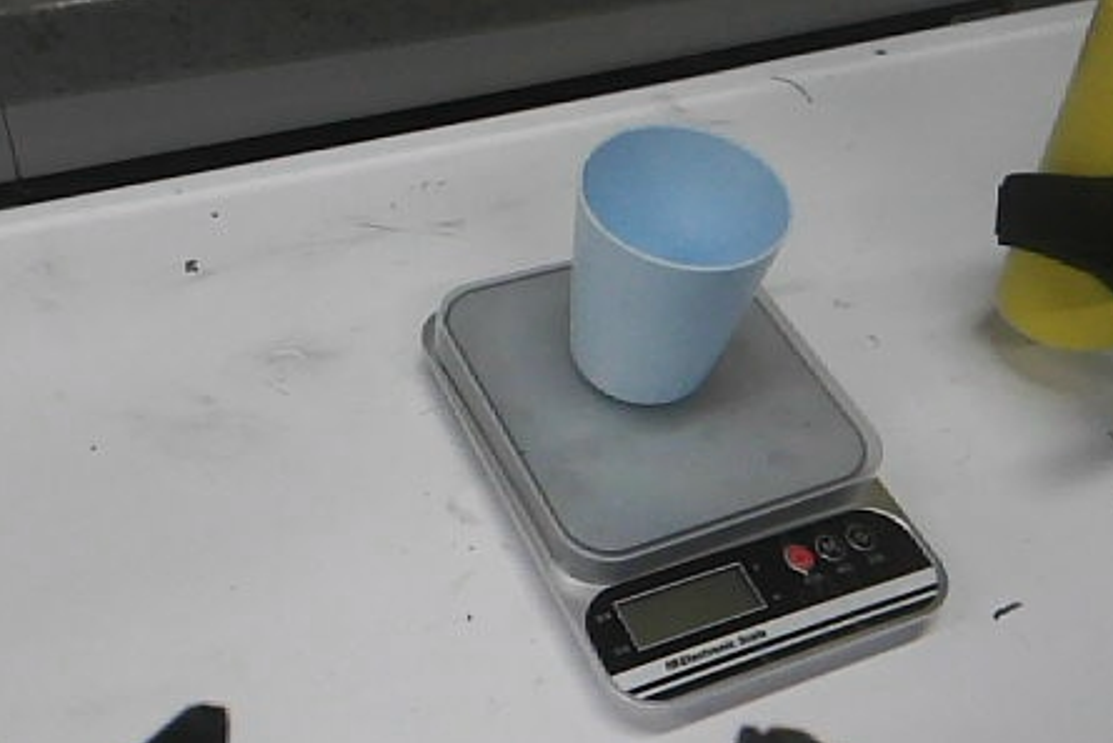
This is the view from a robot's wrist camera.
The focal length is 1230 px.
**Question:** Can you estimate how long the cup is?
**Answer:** 10.0 centimeters.

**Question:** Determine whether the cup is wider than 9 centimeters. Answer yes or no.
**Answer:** No.

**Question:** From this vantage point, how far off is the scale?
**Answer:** 45.7 centimeters.

